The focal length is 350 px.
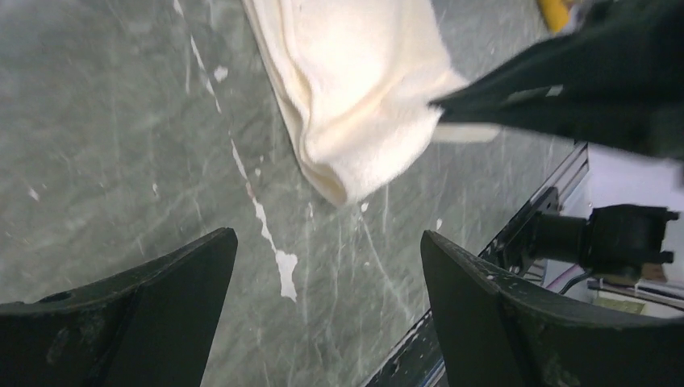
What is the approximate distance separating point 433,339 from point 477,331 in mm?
291

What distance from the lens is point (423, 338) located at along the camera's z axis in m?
0.341

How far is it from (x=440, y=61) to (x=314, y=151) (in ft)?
0.445

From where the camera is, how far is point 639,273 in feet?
1.254

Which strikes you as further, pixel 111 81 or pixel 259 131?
pixel 259 131

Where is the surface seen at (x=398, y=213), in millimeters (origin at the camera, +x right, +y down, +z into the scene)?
(50, 15, 305)

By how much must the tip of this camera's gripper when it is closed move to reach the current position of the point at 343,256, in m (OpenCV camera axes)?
(0.008, 0.029, 0.116)

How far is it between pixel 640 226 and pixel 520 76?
336mm

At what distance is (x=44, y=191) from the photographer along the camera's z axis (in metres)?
0.149

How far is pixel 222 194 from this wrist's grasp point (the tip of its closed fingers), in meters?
0.083

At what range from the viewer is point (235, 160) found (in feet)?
0.674

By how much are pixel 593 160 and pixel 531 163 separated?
275mm

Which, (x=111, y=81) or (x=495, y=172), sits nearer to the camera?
(x=111, y=81)

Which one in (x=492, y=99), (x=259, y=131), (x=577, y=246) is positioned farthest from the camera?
(x=577, y=246)

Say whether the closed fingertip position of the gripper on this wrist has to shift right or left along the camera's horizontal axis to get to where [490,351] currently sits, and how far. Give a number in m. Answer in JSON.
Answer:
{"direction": "right", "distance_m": 0.041}

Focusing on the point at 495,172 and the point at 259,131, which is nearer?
the point at 259,131

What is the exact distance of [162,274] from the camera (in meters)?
0.092

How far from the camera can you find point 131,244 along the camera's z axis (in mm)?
172

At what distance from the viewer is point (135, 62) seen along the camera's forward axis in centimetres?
16.9

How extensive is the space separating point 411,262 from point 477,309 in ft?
0.779

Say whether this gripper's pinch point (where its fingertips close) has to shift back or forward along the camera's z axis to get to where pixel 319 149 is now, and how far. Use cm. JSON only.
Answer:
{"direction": "forward", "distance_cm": 6.6}

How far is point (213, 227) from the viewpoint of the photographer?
199 millimetres

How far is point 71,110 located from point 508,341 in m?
0.188

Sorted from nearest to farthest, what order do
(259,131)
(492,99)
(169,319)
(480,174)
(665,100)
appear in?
(169,319) < (665,100) < (492,99) < (259,131) < (480,174)

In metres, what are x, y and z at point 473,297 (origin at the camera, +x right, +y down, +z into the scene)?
(0.035, 0.027, 0.092)

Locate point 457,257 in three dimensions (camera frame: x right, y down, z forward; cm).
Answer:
(3.6, 1.9, 10.7)

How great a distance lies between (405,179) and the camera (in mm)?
309
